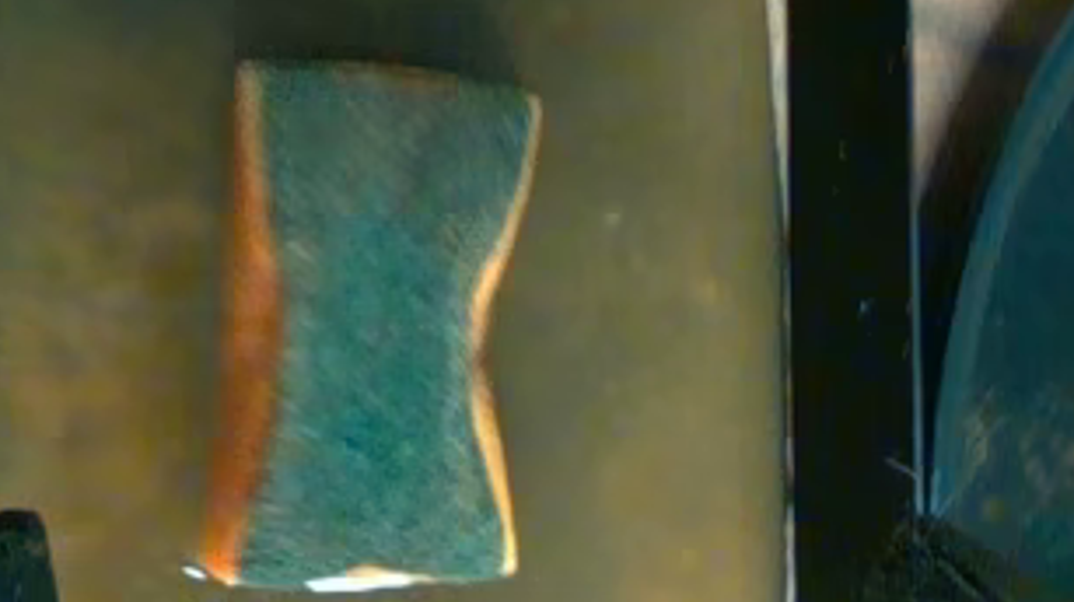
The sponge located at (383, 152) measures 4.6 cm across.
